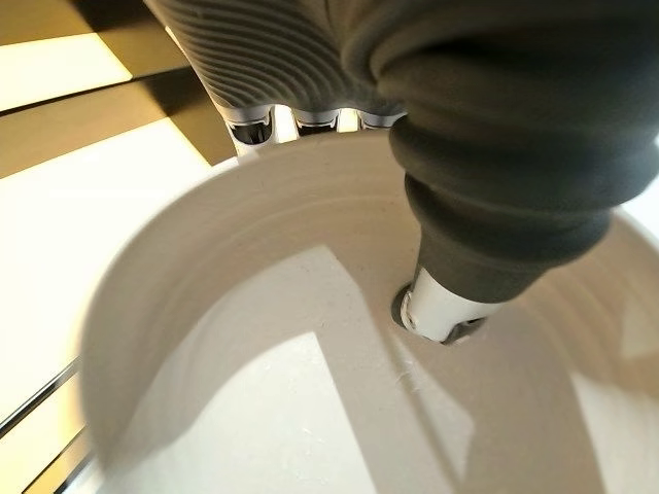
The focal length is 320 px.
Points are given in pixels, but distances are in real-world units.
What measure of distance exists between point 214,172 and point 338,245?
0.054 meters

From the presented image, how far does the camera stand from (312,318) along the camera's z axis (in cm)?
12.3

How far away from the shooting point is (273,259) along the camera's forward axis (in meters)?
0.132

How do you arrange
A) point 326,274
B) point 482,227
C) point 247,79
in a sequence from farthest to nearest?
1. point 326,274
2. point 247,79
3. point 482,227

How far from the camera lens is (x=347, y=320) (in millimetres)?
121

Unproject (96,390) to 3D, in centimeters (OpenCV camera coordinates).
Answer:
(-6.9, 3.6, 9.2)

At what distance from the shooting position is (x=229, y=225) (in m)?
0.121

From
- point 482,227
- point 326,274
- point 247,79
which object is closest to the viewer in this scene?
point 482,227

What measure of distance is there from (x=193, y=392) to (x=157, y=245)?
0.173 feet

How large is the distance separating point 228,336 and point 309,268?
4.0 cm

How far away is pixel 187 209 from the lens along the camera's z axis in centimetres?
10.8

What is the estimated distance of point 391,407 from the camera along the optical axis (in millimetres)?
106

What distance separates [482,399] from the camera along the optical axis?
10.9cm

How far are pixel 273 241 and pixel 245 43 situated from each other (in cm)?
7.0

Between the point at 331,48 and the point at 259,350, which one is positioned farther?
the point at 259,350

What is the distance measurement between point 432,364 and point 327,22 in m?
0.102

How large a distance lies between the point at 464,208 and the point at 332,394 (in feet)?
0.252

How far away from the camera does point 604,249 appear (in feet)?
0.325

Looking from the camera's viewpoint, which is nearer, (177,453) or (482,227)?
(482,227)

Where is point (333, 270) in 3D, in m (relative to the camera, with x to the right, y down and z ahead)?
(-0.001, 0.002, 0.130)

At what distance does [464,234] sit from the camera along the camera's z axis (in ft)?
0.210

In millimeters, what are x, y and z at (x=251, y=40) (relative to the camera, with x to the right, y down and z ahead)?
(-19, -50, 72)
